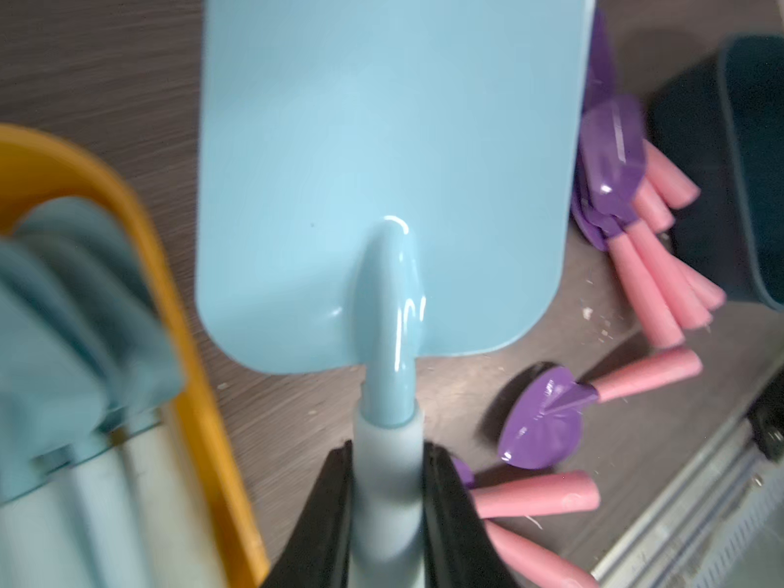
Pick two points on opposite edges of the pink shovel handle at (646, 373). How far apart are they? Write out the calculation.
True size ≈ 9.8 cm
Endpoints: (597, 390), (698, 357)
Size in pixels = sqrt((698 - 597)^2 + (390 - 357)^2) = 106 px
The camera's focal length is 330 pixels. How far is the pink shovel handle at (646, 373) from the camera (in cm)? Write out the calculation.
Depth = focal length * true size / size in pixels = 330 * 9.8 / 106 = 30.5 cm
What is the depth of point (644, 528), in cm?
31.5
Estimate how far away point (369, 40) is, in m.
0.06
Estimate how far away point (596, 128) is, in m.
0.28
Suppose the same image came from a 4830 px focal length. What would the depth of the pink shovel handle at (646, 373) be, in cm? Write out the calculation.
Depth = focal length * true size / size in pixels = 4830 * 9.8 / 106 = 446.5 cm
